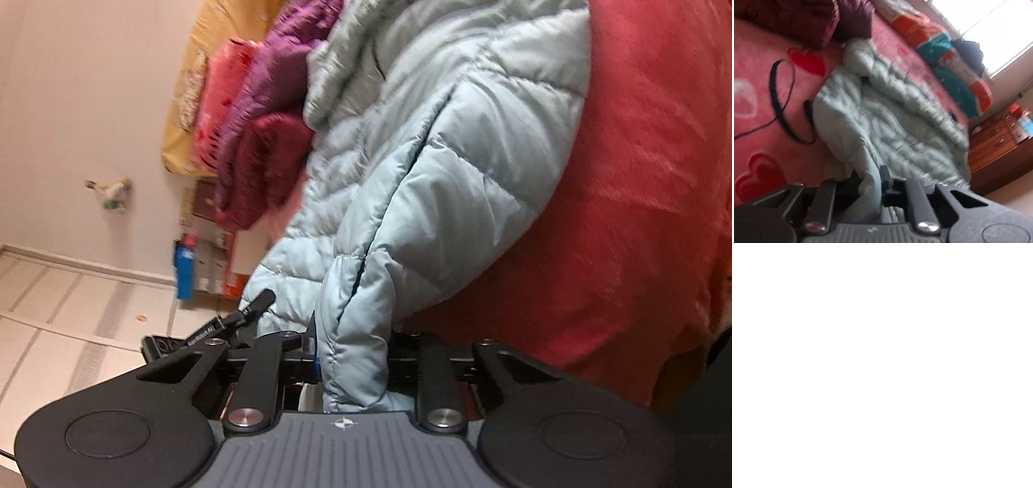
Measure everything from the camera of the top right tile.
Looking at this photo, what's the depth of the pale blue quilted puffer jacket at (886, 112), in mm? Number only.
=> 336
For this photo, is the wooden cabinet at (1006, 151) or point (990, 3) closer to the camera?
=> wooden cabinet at (1006, 151)
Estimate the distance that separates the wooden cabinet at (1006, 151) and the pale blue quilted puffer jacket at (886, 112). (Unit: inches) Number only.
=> 57.5
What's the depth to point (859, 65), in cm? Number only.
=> 34.9
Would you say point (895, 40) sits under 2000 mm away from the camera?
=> yes
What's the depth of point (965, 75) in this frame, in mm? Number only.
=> 1027
